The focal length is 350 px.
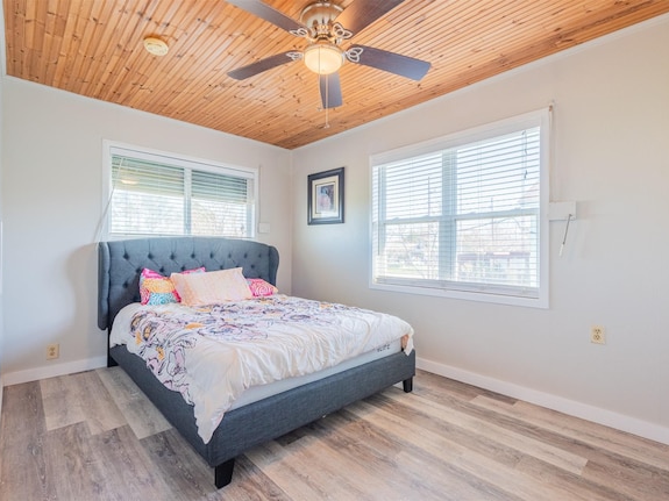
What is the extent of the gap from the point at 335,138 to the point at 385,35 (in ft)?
6.49

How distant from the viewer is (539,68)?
99.6 inches

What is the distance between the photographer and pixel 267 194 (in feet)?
14.9

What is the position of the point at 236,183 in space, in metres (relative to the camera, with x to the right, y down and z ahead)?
(-1.19, -0.83, 4.29)

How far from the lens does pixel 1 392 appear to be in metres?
2.71

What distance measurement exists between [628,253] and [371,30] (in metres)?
2.16

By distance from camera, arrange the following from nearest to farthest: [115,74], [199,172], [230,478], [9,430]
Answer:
[230,478], [9,430], [115,74], [199,172]

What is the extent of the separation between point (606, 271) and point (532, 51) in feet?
5.23

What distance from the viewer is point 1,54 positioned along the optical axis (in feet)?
8.19

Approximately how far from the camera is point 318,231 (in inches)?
174

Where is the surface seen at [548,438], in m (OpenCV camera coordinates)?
(1.30, 1.15, 2.08)

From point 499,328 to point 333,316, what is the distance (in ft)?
4.41

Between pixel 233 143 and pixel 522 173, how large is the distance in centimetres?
320

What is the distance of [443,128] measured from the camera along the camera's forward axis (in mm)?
3122

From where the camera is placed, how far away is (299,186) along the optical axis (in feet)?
15.4

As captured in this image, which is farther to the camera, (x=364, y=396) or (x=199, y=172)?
(x=199, y=172)

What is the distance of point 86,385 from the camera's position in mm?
2913

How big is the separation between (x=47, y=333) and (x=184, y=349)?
199cm

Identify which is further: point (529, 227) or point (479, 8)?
point (529, 227)

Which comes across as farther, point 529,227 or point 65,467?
point 529,227

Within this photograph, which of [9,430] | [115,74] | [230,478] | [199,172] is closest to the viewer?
[230,478]

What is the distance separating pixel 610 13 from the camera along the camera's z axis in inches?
78.4

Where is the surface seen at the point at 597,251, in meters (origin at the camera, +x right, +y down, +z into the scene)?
(1.76, 0.01, 2.27)
